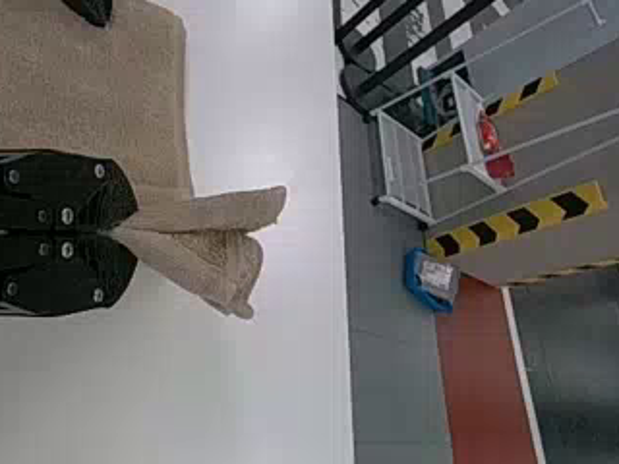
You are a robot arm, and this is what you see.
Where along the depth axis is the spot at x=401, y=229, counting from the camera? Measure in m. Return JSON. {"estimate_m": 2.18}
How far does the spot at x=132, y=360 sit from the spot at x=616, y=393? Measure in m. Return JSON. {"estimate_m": 4.63}
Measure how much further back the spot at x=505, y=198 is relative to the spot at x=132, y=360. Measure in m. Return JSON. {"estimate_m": 1.72}
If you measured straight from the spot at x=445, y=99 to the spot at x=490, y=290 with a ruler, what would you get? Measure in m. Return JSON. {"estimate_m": 1.20}
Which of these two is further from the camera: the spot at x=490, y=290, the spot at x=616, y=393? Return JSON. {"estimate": "spot at x=616, y=393"}
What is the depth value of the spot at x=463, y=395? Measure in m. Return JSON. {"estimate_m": 2.08}
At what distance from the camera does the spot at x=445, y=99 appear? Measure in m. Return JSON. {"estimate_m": 2.53}
